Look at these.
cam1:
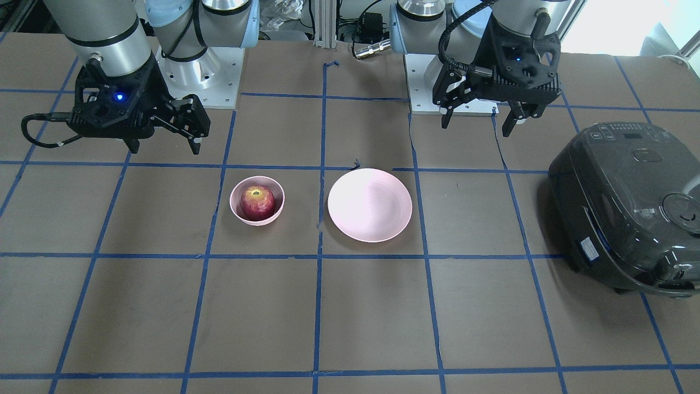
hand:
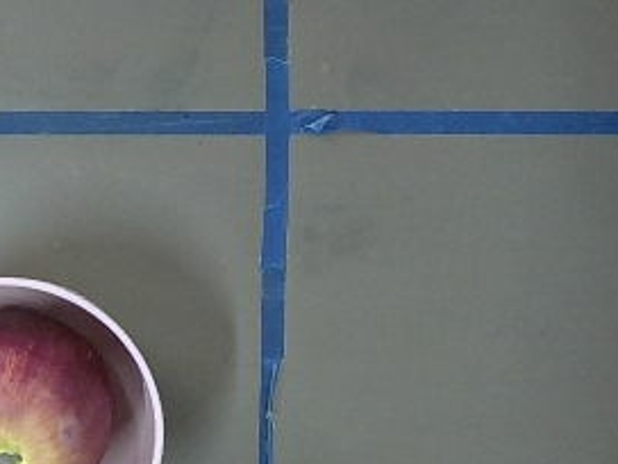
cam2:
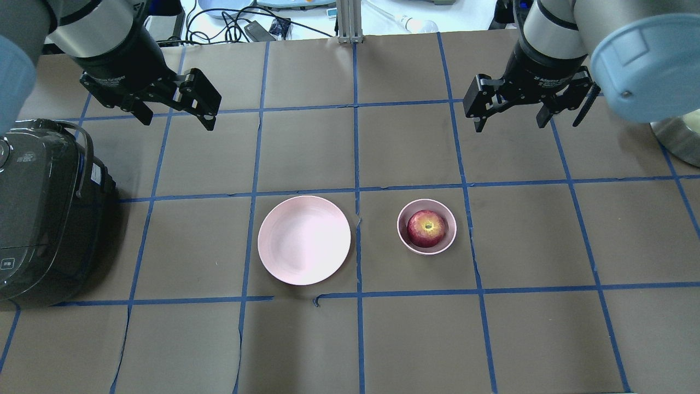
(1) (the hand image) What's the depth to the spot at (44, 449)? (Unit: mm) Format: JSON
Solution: {"estimate_mm": 381}
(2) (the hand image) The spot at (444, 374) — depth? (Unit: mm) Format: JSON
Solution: {"estimate_mm": 458}
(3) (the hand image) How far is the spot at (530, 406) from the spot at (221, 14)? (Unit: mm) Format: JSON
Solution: {"estimate_mm": 212}
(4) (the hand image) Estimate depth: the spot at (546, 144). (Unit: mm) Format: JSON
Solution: {"estimate_mm": 446}
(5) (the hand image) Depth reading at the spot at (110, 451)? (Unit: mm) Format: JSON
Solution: {"estimate_mm": 431}
